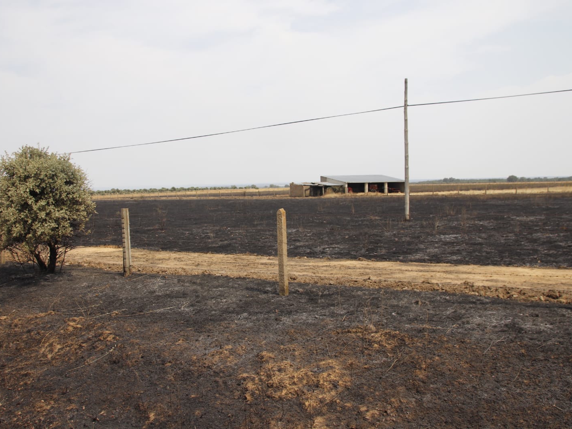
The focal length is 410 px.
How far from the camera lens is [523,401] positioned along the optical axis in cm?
441

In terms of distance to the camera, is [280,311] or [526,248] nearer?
[280,311]

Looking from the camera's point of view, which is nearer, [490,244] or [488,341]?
[488,341]

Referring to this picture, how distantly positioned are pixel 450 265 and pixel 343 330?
27.0ft

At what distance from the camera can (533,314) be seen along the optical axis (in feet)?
22.5

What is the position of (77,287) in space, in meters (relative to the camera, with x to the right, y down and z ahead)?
(-4.96, 1.72, 9.55)

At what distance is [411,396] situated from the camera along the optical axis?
14.9 ft

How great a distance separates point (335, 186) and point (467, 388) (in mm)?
65507

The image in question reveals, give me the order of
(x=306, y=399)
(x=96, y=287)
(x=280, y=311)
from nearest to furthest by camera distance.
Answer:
(x=306, y=399), (x=280, y=311), (x=96, y=287)

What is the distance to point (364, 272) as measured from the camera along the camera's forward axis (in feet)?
39.7

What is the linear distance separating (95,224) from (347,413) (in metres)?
29.2

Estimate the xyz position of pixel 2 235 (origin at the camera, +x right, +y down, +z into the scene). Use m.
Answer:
(-6.86, 0.51, 9.68)

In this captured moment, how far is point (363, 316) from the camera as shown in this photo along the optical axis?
704 cm

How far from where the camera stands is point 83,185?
419 inches

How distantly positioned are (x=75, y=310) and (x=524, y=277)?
1086 cm

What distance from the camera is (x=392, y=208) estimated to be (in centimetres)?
3744

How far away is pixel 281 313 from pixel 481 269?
7.67m

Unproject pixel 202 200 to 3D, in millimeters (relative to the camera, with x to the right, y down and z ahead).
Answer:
(-13348, -2276, 65092)

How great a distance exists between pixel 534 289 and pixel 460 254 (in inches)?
225

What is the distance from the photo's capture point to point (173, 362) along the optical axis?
18.1ft

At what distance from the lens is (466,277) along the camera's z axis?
11.1 m

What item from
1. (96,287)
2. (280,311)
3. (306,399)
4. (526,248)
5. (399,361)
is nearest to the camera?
(306,399)

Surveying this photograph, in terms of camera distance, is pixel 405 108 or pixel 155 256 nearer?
pixel 155 256
